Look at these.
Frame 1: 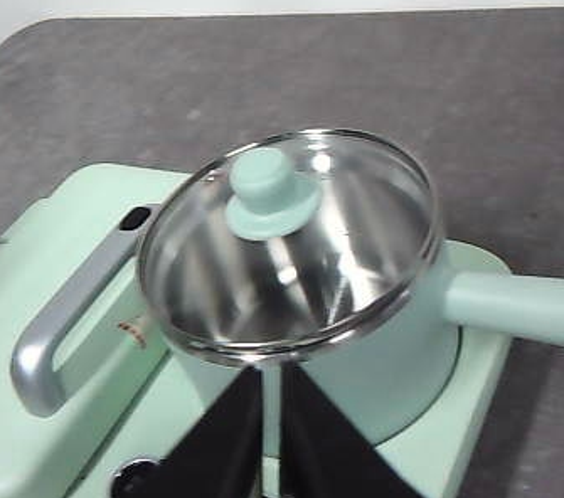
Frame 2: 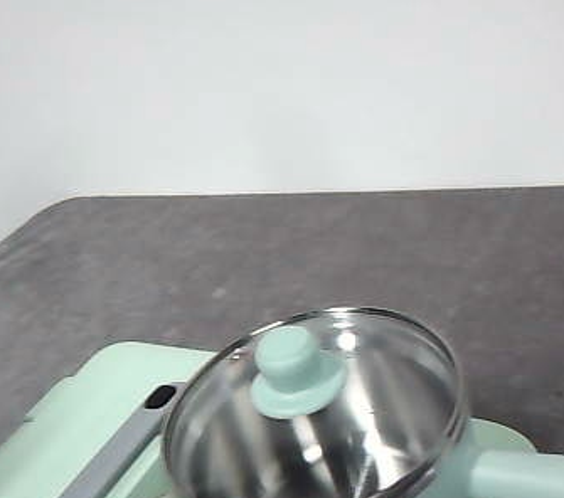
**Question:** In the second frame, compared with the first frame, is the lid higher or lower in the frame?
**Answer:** Lower.

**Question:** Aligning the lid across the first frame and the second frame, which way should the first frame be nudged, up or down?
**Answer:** Down.

